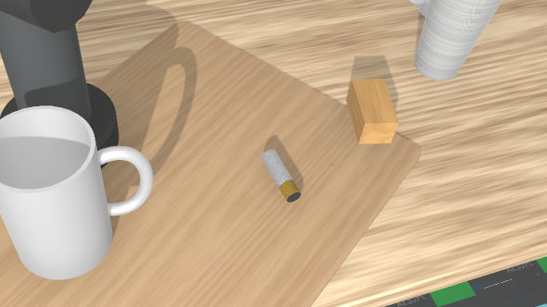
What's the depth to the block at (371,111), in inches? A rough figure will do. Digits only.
22
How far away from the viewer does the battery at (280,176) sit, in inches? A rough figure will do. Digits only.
20
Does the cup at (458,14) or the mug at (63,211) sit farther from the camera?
cup
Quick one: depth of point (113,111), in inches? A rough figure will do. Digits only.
20
